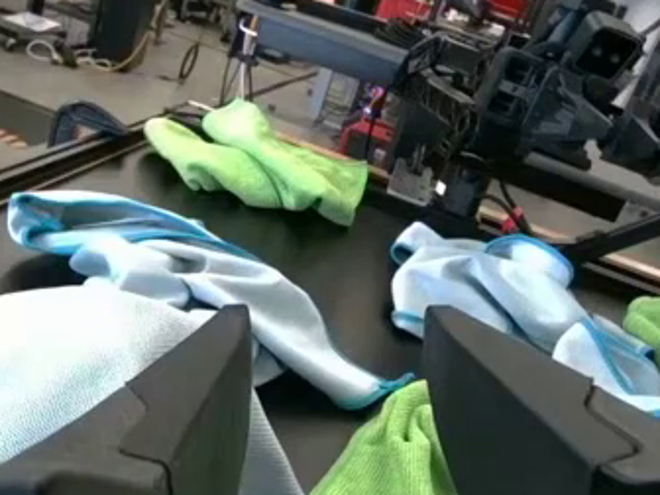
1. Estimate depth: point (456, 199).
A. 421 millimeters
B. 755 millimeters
B
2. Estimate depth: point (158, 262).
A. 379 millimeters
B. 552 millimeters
A
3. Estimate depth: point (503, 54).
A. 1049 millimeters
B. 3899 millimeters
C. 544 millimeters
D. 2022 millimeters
C
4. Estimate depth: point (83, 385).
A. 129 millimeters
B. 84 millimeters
A
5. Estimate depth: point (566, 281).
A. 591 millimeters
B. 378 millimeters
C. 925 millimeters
A
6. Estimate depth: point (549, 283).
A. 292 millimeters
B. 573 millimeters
B
